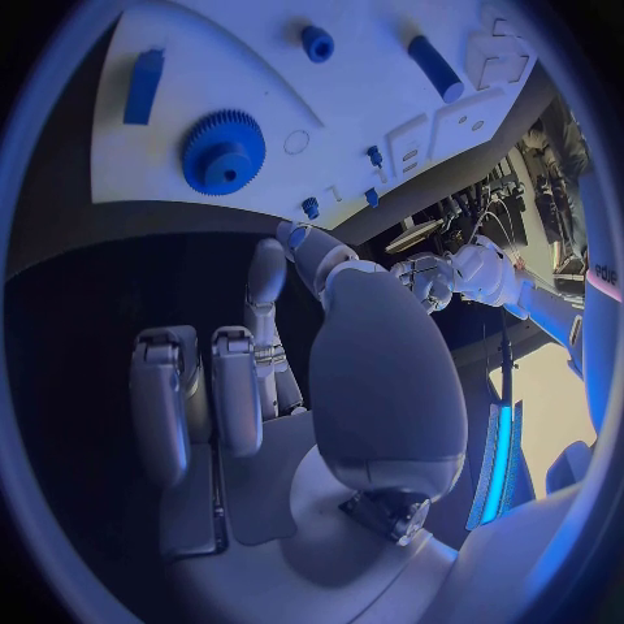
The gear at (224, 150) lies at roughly 9 centimeters from the camera.
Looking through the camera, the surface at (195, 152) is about 8 centimeters away.
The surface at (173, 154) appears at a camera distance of 8 centimeters.
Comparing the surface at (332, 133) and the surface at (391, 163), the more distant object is the surface at (391, 163).
